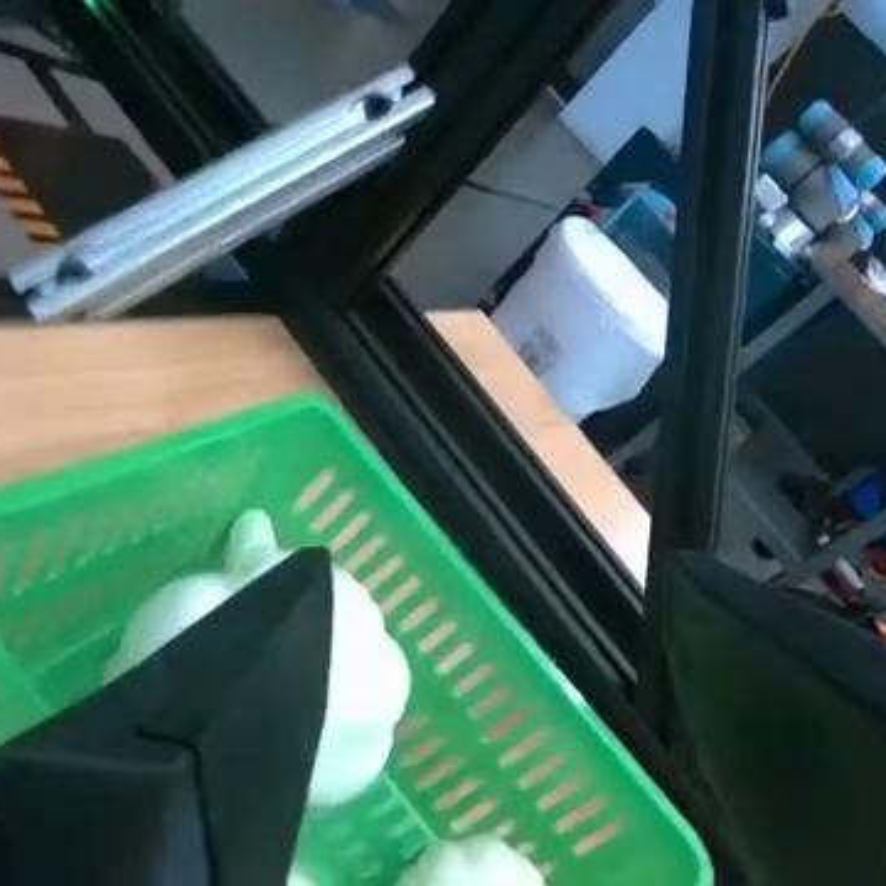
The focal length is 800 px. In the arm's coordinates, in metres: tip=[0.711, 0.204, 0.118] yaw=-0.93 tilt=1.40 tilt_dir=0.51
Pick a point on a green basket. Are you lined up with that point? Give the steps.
Green basket: at (444, 665)
Where the gripper would land if lowered straight down: below the image
Offset right in the image ≈ 0.048 m
Offset up in the image ≈ 0.059 m
Image right, in the arm's axes = (cos(yaw), sin(yaw)) = (cos(-0.93), sin(-0.93)) = (0.598, -0.802)
Image up, in the arm's axes = (-sin(yaw), cos(yaw)) = (0.802, 0.598)
Move = offset right · image right + offset up · image up = 0.048 · (0.598, -0.802) + 0.059 · (0.802, 0.598) = (0.076, -0.003) m
Goal = tip + move = (0.711, 0.204) + (0.076, -0.003) = (0.787, 0.201) m
Length of the move = √(0.076² + (-0.003)²) = 0.076 m
Lined up (within 0.02 m)? 0.076 ≥ 0.02, so no
